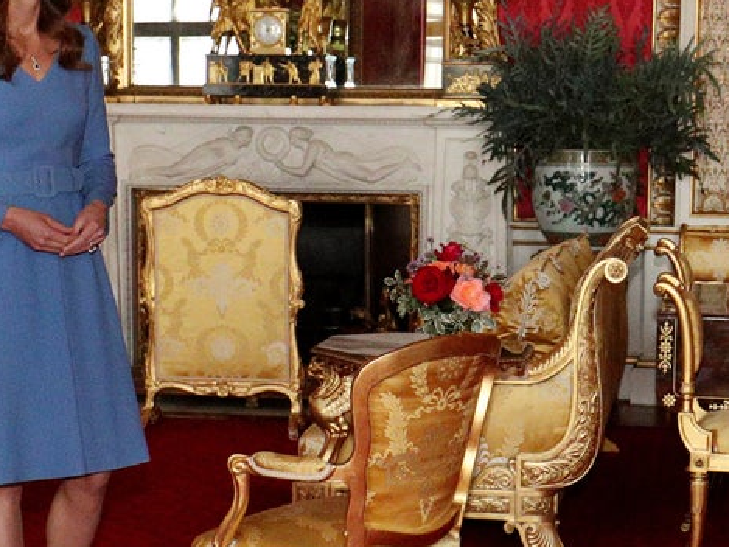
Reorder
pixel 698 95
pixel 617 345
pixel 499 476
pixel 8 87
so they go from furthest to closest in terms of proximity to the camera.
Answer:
pixel 698 95 > pixel 617 345 > pixel 499 476 > pixel 8 87

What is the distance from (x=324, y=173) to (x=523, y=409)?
3.22 m

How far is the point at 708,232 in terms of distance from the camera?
23.2ft

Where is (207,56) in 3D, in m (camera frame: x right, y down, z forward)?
(-0.77, -1.07, 8.55)

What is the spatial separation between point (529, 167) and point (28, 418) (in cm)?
438

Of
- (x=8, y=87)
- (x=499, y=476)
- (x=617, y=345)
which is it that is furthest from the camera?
(x=617, y=345)

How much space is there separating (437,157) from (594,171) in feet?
3.04

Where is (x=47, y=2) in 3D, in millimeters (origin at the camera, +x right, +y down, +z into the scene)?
(-712, -608, 3904)

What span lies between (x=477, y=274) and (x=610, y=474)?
6.45ft

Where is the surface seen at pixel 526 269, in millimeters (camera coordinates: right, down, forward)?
(545, -13, 5735)

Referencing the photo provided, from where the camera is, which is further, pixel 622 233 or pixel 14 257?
pixel 622 233

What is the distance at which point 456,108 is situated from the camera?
7.98 metres

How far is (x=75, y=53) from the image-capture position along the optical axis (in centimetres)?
386

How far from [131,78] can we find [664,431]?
3222 millimetres

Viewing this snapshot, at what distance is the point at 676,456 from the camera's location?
23.6ft

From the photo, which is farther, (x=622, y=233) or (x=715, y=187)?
(x=715, y=187)

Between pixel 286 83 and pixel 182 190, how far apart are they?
0.94 metres

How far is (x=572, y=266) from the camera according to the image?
5909 mm

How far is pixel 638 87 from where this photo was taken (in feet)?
24.8

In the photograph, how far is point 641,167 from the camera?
8168 mm

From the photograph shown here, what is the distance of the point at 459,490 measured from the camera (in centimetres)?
402

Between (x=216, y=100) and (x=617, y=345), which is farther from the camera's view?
(x=216, y=100)

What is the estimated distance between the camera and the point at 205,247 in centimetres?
775
